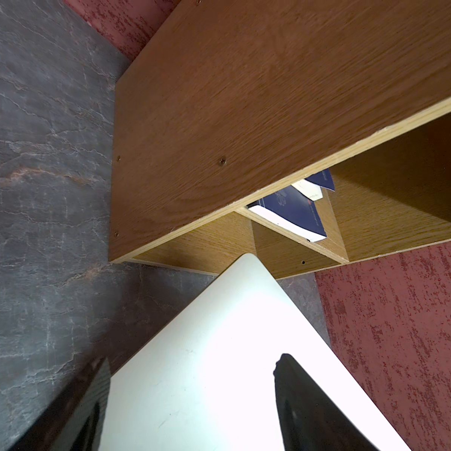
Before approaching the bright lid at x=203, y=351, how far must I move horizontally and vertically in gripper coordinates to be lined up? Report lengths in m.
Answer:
0.009 metres right / 0.076 metres down
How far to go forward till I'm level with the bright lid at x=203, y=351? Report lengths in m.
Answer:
0.065 metres
